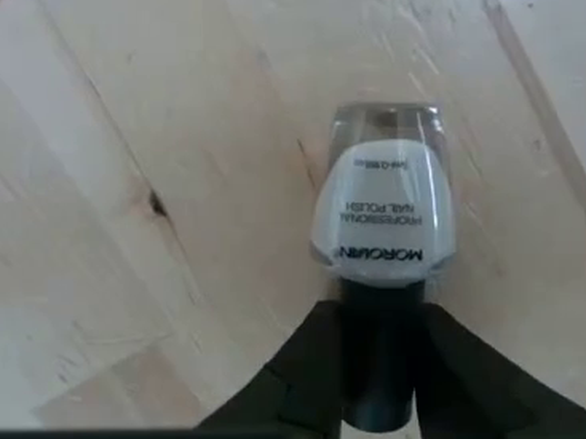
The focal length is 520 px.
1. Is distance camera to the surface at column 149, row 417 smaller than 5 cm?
No.
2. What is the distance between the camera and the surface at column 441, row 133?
8.5 cm.
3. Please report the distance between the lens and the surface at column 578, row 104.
8.1 cm.
